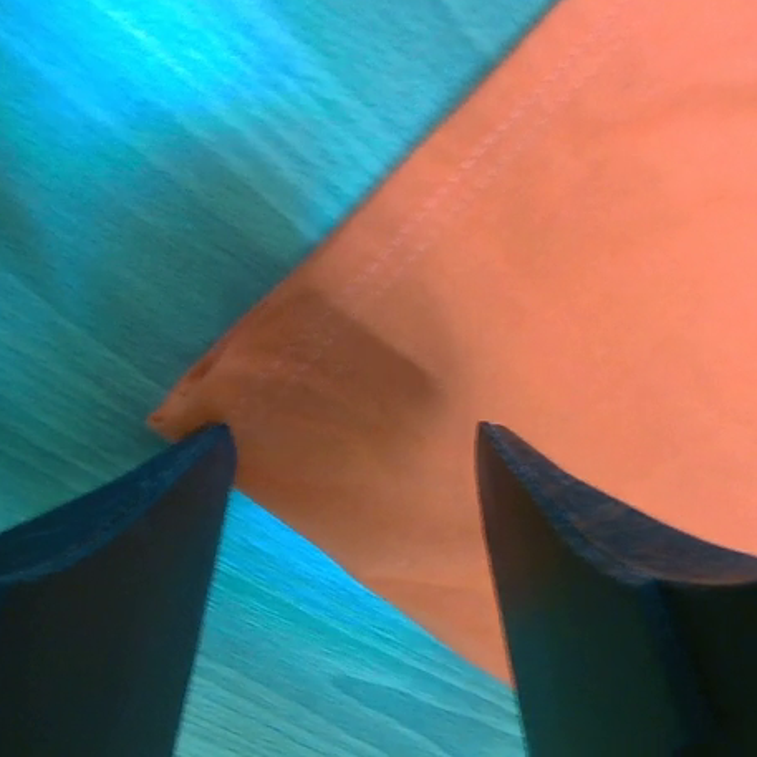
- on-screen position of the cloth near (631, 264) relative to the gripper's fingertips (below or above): Above
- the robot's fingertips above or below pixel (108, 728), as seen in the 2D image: Above
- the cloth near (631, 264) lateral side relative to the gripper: Right
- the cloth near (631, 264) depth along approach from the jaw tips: 4.6 cm
